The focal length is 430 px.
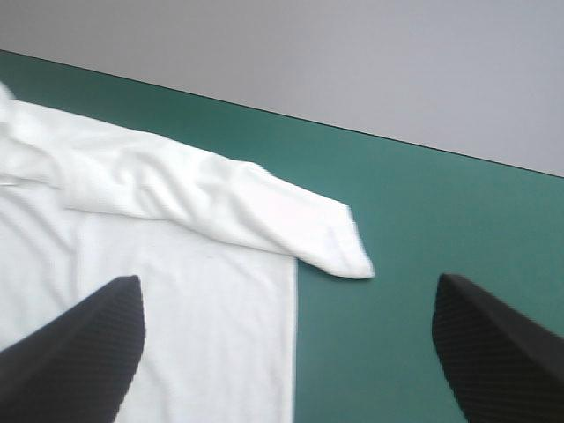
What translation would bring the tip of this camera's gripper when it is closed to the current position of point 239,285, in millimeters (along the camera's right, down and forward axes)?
(-44, 65, 325)

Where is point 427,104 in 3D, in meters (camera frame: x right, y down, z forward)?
(0.190, -0.112, 0.566)

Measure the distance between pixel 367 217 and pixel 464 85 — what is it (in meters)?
0.241

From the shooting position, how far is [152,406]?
388 mm

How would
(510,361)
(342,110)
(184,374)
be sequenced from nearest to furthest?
(510,361)
(184,374)
(342,110)

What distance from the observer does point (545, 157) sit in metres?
0.538

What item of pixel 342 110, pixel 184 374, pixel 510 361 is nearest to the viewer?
pixel 510 361

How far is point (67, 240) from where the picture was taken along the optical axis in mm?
451

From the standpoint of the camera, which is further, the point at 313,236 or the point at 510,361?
the point at 313,236

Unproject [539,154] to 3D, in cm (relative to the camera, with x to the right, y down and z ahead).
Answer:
(31.7, -4.5, 53.9)

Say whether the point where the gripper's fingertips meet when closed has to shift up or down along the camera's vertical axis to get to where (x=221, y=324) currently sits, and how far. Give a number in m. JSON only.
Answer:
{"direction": "down", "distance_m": 0.100}

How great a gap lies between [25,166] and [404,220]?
0.419 metres

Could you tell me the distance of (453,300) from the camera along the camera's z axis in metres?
0.108

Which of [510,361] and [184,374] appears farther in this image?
[184,374]

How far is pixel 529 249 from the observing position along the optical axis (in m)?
0.479

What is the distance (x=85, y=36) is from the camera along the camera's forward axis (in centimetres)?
58.9

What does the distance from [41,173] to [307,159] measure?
0.295m

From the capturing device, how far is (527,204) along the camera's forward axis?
19.94 inches

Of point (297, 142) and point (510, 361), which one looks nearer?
point (510, 361)

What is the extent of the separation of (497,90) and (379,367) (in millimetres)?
393

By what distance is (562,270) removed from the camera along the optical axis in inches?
18.45

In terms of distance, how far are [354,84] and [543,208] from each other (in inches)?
10.59

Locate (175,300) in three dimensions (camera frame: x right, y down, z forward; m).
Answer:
(-0.106, 0.111, 0.440)

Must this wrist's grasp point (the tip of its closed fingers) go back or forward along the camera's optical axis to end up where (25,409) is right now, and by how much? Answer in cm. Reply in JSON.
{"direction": "back", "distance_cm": 5.3}

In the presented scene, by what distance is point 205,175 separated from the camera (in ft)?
1.606

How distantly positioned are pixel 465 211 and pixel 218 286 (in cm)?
28.9

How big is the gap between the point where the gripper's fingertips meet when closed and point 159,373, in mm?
334
